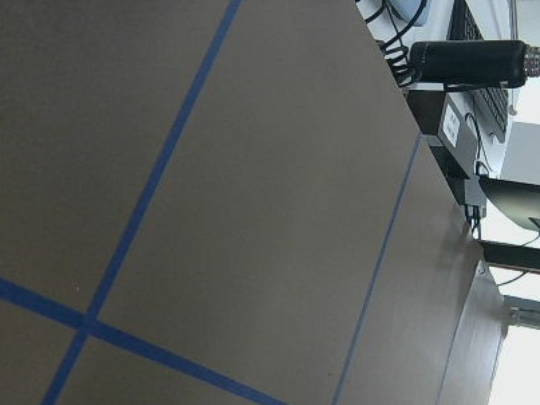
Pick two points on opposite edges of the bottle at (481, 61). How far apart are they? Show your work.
True size: about 7.5 cm
Endpoints: (481, 40), (481, 87)
Size in pixels = 87 - 40 = 47 px
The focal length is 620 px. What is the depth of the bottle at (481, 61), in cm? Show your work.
Distance = focal length * true size / size in pixels = 620 * 7.5 / 47 = 98.9 cm
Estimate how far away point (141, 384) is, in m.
0.44
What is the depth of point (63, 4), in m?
0.35
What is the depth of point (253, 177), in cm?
53.0
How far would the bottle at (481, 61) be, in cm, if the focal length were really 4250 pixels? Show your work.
Distance = focal length * true size / size in pixels = 4250 * 7.5 / 47 = 678.2 cm
